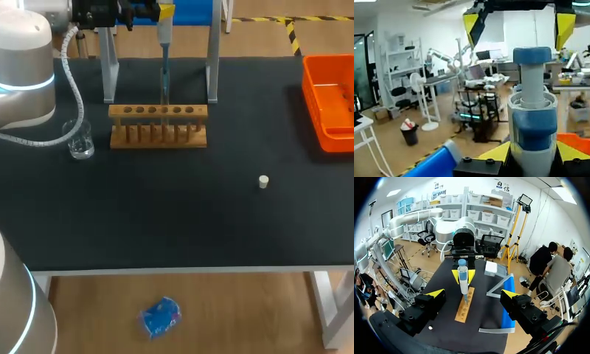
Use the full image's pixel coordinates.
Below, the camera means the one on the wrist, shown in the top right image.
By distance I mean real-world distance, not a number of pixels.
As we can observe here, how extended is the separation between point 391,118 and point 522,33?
14.761 ft

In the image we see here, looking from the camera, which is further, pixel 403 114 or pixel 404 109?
pixel 404 109

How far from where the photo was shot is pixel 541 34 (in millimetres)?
4800

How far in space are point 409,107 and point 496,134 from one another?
2.871 meters

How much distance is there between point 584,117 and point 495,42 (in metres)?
4.320

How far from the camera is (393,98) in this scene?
4.098m

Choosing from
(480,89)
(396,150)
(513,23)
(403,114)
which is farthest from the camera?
(513,23)

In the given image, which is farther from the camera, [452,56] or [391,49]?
[452,56]

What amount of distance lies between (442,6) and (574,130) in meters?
4.510

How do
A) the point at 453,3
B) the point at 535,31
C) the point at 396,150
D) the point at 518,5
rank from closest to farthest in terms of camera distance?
the point at 518,5 → the point at 396,150 → the point at 453,3 → the point at 535,31

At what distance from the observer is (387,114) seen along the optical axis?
145.27 inches

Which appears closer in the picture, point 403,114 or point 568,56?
point 568,56

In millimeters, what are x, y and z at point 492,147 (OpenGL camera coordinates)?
(226, -737, -2078)

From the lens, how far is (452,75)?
11.455ft

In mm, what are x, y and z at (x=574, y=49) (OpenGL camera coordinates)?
(2912, 1138, -4285)

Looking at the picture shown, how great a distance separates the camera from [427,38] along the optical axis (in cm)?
528.3

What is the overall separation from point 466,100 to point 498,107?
63.5 cm

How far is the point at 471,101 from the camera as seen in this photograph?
9.834 feet

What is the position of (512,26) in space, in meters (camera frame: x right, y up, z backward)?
(1.253, 2.028, -5.337)

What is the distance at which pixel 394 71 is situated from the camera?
4.253m

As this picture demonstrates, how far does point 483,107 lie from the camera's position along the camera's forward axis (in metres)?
2.938

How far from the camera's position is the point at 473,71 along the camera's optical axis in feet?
7.916

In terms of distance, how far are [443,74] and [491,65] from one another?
242.4cm
